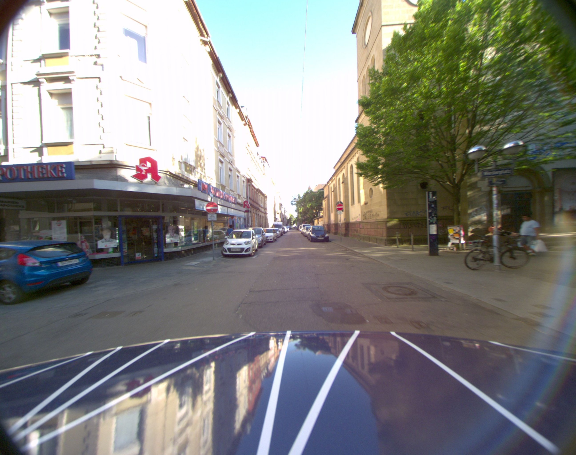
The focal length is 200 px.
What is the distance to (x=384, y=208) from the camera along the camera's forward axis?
13209 mm

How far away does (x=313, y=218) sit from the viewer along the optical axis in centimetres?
6553

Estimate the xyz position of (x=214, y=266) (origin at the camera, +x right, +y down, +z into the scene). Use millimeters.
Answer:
(-3377, 1646, 9130)

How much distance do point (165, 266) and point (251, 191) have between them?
67.9 feet

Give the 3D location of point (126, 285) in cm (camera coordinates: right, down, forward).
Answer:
(-521, 177, 646)

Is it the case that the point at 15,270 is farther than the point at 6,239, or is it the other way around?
the point at 6,239

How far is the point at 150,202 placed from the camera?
9522mm

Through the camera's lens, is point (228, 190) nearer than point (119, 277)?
No

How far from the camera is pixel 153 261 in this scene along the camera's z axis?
10.2 meters

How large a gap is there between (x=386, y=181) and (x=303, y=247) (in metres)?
6.51

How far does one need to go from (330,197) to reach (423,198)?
2271 cm

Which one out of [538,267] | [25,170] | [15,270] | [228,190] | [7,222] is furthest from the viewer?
[228,190]

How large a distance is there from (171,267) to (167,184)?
12.9 feet

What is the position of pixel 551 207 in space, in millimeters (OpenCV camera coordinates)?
(15073, -1272, 11638)

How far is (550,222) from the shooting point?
11.6 meters

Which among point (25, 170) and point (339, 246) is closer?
point (25, 170)

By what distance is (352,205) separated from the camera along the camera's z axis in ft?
72.1

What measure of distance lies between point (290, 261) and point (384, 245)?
23.5 ft

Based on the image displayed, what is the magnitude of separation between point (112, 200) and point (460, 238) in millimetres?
15937

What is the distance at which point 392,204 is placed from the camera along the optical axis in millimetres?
12812

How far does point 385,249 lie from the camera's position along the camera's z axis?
1112 centimetres

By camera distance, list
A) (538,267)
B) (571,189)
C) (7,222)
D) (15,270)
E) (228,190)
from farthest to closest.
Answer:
(228,190) > (571,189) > (7,222) > (538,267) > (15,270)

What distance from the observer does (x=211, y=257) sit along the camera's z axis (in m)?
11.6
